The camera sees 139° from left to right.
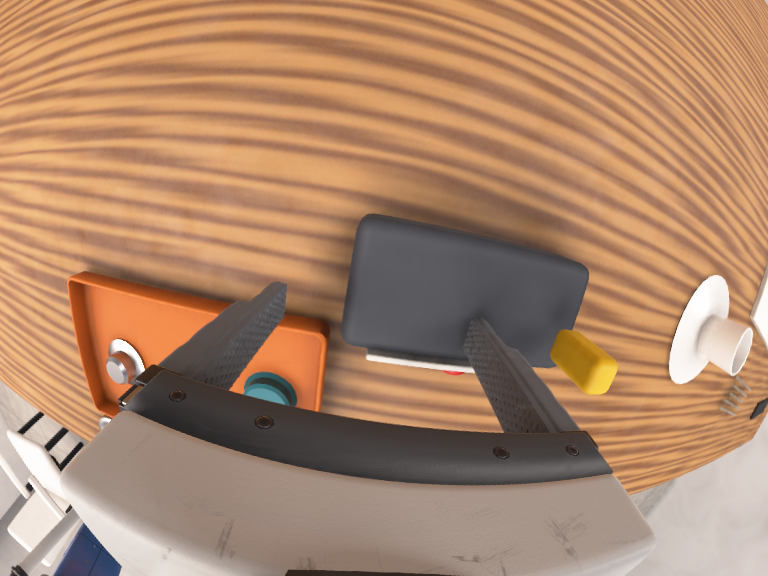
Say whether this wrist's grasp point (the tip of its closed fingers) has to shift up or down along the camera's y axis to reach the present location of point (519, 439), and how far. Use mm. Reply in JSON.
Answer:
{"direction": "down", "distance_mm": 22}

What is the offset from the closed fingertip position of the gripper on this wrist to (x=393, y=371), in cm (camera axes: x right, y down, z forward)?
(1.3, 5.8, 7.8)

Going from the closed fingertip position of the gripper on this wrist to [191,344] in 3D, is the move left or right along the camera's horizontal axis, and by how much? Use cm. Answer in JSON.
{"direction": "left", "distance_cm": 7.0}

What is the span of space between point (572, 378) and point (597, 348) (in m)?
0.024

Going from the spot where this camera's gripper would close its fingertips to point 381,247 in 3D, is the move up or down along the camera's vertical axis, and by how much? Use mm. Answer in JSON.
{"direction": "up", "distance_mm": 44}

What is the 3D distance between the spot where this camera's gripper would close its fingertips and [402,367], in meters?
0.097

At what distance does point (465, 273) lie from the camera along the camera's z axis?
0.199 metres

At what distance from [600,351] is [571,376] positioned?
2.4cm

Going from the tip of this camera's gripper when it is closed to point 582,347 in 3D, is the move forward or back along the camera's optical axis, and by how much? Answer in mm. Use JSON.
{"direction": "back", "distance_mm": 45}

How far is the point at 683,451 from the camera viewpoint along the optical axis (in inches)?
15.42

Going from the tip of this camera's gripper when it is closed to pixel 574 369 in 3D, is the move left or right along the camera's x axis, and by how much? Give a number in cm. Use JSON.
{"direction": "right", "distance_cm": 11.9}

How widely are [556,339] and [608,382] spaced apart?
0.049m

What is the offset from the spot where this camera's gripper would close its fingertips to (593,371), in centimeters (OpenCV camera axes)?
(12.2, 2.7, -6.1)

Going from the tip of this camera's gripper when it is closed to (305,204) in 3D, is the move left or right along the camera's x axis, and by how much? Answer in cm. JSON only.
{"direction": "left", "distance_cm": 5.8}

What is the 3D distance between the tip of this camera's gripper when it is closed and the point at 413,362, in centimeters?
4.0

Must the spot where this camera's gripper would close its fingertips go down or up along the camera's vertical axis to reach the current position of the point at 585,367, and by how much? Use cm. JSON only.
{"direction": "down", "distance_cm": 2.6}

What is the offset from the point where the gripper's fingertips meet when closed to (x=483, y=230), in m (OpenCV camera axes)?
(0.087, -0.067, 0.044)

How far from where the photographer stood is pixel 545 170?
237 millimetres

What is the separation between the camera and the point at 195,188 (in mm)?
230

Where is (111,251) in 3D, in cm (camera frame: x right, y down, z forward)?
(-28.2, -3.8, 24.0)
